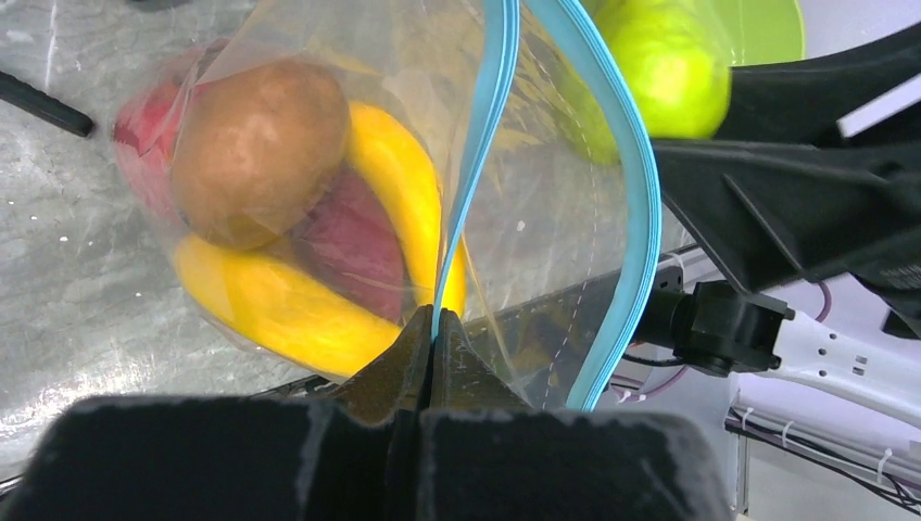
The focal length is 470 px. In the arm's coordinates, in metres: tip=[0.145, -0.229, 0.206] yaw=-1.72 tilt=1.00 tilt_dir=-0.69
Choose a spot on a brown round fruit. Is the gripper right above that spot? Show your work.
Brown round fruit: pixel (260, 145)
Spot straight below the gripper: (261, 269)
Offset right in the image ≈ -0.031 m
Offset up in the image ≈ 0.061 m
Image right, in the arm's axes = (cos(yaw), sin(yaw)) = (cos(-1.72), sin(-1.72)) = (-0.149, -0.989)
Image up, in the arm's axes = (-sin(yaw), cos(yaw)) = (0.989, -0.149)
Move = offset right × image right + offset up × image up = -0.031 × (-0.149, -0.989) + 0.061 × (0.989, -0.149) = (0.065, 0.022) m
Target = tip + move = (0.145, -0.229) + (0.065, 0.022) = (0.210, -0.207) m
Distance to move = √(0.065² + 0.022²) = 0.069 m
Lined up (within 0.02 m)? 0.069 ≥ 0.02, so no
